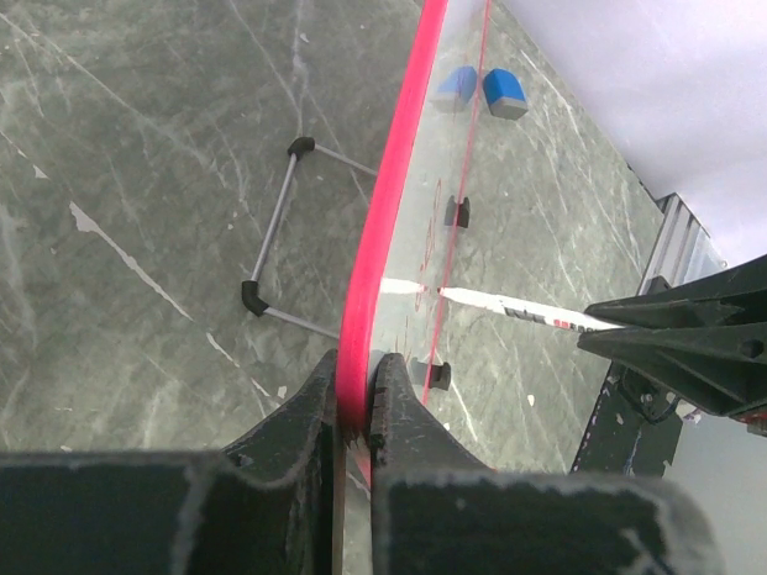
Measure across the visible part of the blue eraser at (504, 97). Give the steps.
True span ≈ 5.6 cm
Endpoints: (496, 70), (512, 119)
Span in pixels = √((512 − 496)² + (119 − 70)²) = 52 px
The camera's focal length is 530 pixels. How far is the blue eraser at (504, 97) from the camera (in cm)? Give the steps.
Distance = focal length × true span / span in pixels = 530 × 5.6 / 52 = 57.1 cm
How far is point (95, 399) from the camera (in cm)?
29.0
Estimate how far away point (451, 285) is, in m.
0.475
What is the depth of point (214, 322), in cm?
33.9
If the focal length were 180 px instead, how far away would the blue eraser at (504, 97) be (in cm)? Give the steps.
Distance = focal length × true span / span in pixels = 180 × 5.6 / 52 = 19.4 cm
